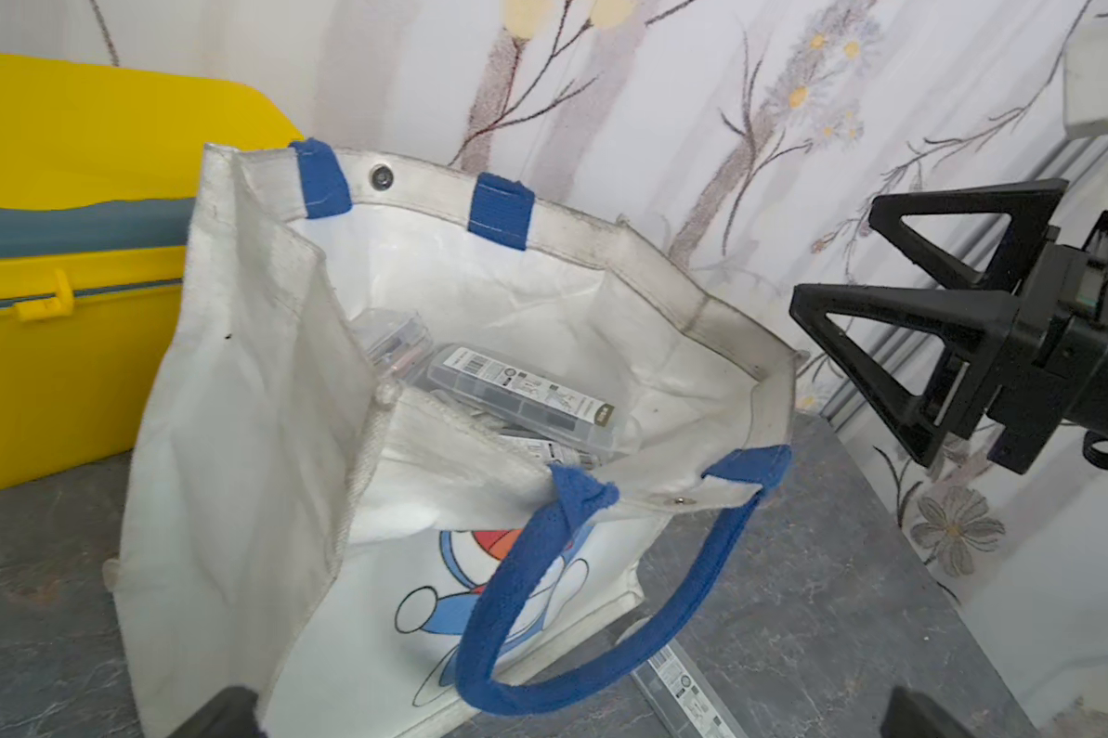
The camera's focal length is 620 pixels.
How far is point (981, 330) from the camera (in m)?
0.201
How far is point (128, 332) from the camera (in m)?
0.298
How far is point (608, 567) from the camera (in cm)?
43.4
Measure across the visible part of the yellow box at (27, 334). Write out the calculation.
Real size ≈ 20.6 cm
Edge pixels: (10, 485), (60, 62)
Apparent size = √((60 - 10)² + (485 - 62)²) = 426 px
